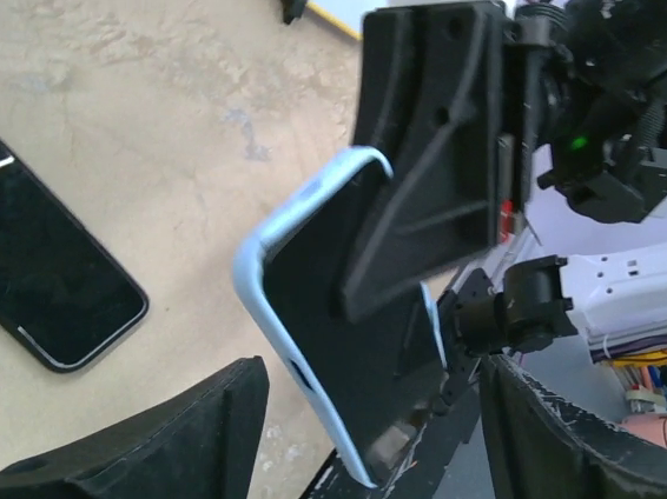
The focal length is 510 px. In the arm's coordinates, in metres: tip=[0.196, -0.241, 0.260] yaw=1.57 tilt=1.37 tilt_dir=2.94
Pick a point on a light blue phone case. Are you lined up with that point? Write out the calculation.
Light blue phone case: pixel (318, 190)
Spot straight below the gripper: (100, 450)
Offset right in the picture ≈ -0.019 m (as if seen from straight overhead; perspective puts the point's pixel right of the landing spot)
Offset up in the picture ≈ 0.057 m
Picture right, in the arm's axes = (cos(yaw), sin(yaw)) = (cos(1.57), sin(1.57)) = (0.001, 1.000)
Picture up, in the arm's axes = (-sin(yaw), cos(yaw)) = (-1.000, 0.001)
Move = offset right × picture right + offset up × picture up = -0.019 × (0.001, 1.000) + 0.057 × (-1.000, 0.001) = (-0.057, -0.019) m
Target = tip + move = (0.196, -0.241) + (-0.057, -0.019) = (0.139, -0.260) m
Length of the move = √((-0.057)² + (-0.019)²) = 0.060 m
Lined up (within 0.02 m)? 0.060 ≥ 0.02, so no
